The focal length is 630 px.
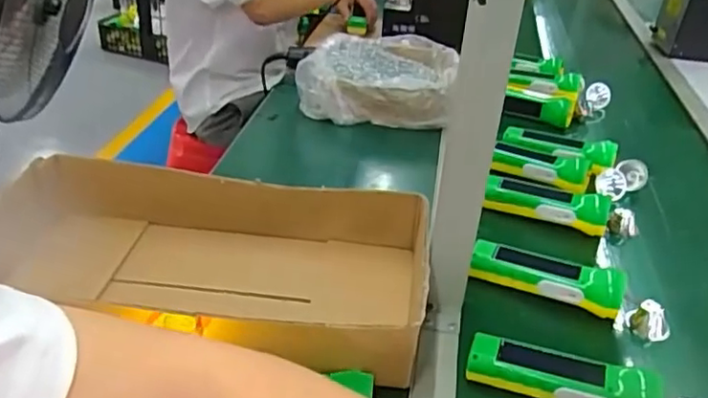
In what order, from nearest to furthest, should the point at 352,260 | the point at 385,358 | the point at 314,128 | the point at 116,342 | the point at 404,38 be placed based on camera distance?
the point at 116,342 < the point at 385,358 < the point at 352,260 < the point at 314,128 < the point at 404,38

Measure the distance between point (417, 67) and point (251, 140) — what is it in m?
0.311

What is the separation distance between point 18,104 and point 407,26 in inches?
27.70

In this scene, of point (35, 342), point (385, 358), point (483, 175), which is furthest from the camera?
point (483, 175)

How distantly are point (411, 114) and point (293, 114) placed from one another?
0.183 m

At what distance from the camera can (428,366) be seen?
0.586 m

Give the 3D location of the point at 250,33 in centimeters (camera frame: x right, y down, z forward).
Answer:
(-20.0, -32.2, 123.6)

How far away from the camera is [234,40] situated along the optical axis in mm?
1254

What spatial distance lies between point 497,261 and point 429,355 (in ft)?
0.445

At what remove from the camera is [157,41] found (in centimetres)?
273.7

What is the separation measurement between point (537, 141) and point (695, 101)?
0.425 metres

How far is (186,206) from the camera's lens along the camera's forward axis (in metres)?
0.710

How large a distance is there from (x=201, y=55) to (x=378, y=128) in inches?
20.63

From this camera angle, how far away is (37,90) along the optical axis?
3.547ft

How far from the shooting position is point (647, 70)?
1343 mm

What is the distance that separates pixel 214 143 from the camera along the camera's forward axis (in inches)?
54.09

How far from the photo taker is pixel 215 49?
1.291m

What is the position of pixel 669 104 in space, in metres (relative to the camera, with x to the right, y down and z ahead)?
(0.650, -0.194, 1.274)

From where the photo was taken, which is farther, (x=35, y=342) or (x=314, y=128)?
(x=314, y=128)

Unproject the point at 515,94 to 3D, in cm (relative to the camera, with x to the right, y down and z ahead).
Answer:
(27.0, -17.5, 104.4)

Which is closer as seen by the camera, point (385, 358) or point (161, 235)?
point (385, 358)

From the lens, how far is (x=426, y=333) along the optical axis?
608mm

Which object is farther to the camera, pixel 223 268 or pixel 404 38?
pixel 404 38
